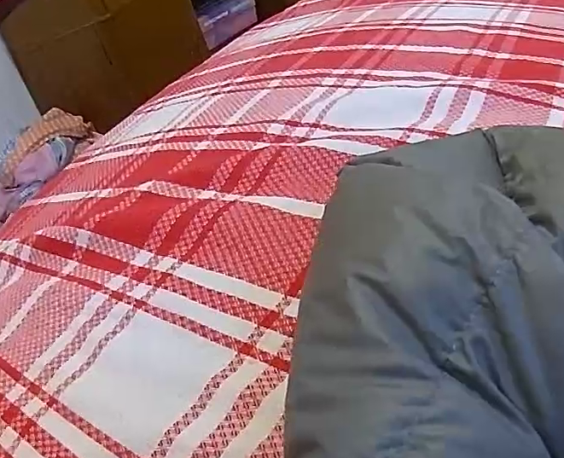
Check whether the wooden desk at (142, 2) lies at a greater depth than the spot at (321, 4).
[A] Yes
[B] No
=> A
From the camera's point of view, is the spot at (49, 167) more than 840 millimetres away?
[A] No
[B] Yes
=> B
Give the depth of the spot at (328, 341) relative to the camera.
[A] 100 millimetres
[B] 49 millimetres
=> A
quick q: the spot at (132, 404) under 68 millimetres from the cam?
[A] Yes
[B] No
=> B
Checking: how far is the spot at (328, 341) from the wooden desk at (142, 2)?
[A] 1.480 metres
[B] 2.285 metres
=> A
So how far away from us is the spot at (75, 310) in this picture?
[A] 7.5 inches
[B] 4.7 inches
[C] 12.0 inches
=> A
